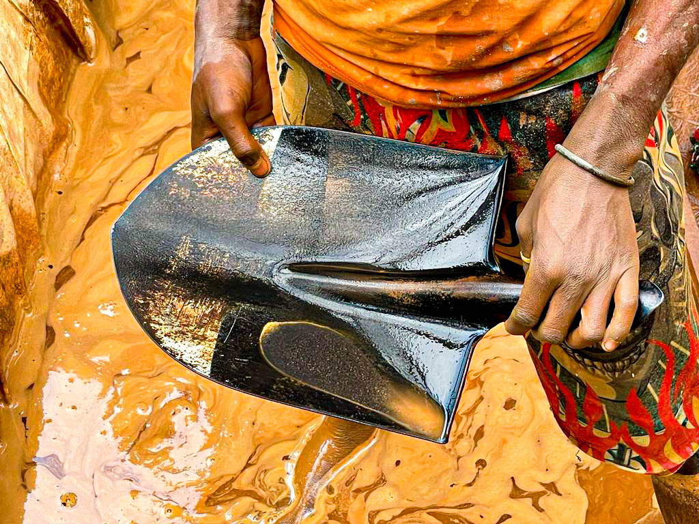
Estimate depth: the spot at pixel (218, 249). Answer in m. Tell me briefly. Around 0.999 m.
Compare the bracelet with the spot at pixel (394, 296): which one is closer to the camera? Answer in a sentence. The bracelet is the nearer one.
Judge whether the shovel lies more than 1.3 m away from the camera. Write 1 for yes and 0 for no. 0
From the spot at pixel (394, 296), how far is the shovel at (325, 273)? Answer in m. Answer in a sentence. They're about 0.076 m apart.
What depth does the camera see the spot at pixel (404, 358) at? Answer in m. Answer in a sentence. I'd say 0.923 m.
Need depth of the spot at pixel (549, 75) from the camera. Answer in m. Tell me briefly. About 0.817 m from the camera.
